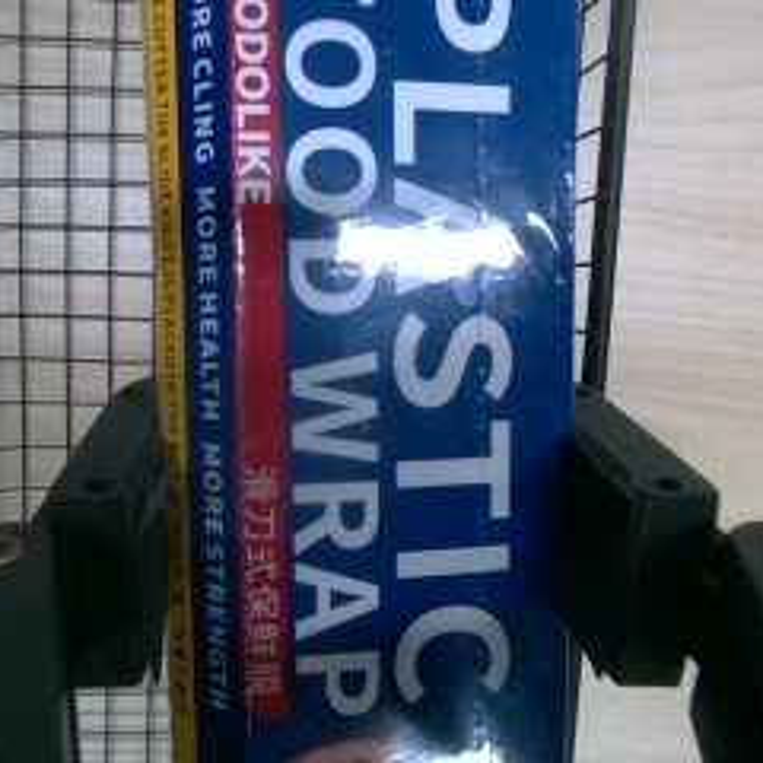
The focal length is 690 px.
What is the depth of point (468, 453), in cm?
7.9
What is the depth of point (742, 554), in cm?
6.6
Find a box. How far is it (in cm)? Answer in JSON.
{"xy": [360, 122], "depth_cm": 7.5}
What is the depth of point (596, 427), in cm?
8.4
